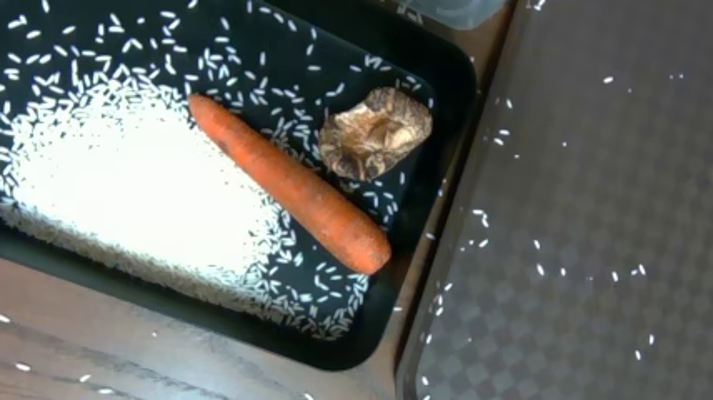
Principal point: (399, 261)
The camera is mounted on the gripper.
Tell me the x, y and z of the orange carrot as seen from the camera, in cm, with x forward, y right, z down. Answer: 28.9, -3.1, -1.8
